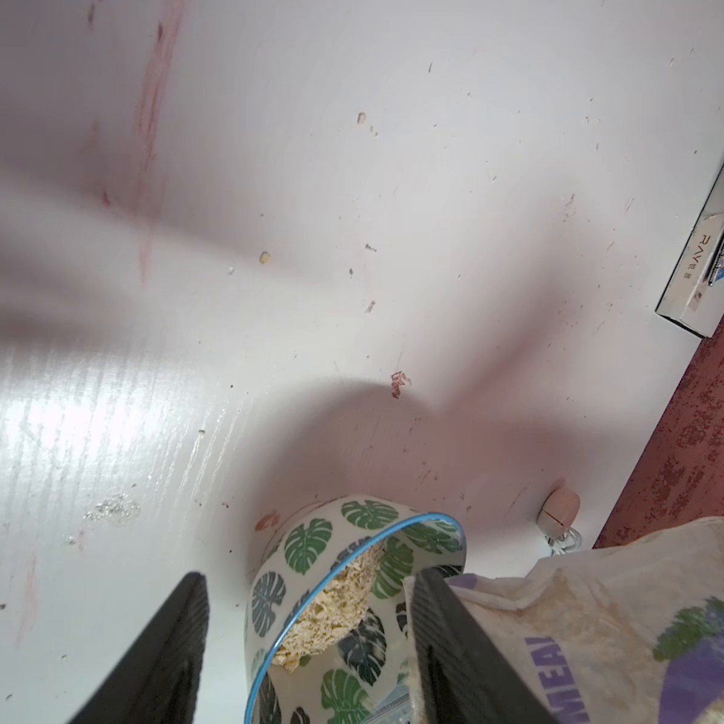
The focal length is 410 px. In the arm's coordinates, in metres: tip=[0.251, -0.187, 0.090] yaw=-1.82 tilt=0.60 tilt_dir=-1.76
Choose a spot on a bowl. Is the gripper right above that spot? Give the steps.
Bowl: pixel (299, 563)
Spot straight below the gripper: (194, 424)
Offset right in the picture: about 0.022 m
Offset up in the picture: about -0.047 m
Picture right, in the arm's axes = (cos(yaw), sin(yaw)) = (cos(-1.82), sin(-1.82)) = (-0.247, -0.969)
Picture up, in the arm's axes = (-sin(yaw), cos(yaw)) = (0.969, -0.247)
Move = offset right * picture right + offset up * picture up = 0.022 * (-0.247, -0.969) + (-0.047) * (0.969, -0.247) = (-0.051, -0.010) m
Target = tip + move = (0.251, -0.187) + (-0.051, -0.010) = (0.200, -0.197) m
Distance to move = sqrt((-0.051)^2 + (-0.010)^2) = 0.052 m
Lined up (within 0.02 m)? 0.052 >= 0.02, so no
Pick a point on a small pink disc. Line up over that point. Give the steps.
Small pink disc: pixel (561, 508)
Spot straight below the gripper: (194, 424)
Offset right in the picture: about 0.339 m
Offset up in the picture: about -0.208 m
Picture right, in the arm's axes = (cos(yaw), sin(yaw)) = (cos(-1.82), sin(-1.82)) = (-0.247, -0.969)
Picture up, in the arm's axes = (-sin(yaw), cos(yaw)) = (0.969, -0.247)
Move = offset right * picture right + offset up * picture up = 0.339 * (-0.247, -0.969) + (-0.208) * (0.969, -0.247) = (-0.285, -0.277) m
Target = tip + move = (0.251, -0.187) + (-0.285, -0.277) = (-0.034, -0.464) m
Distance to move = sqrt((-0.285)^2 + (-0.277)^2) = 0.397 m
Already lined up (within 0.02 m)? 0.397 >= 0.02, so no
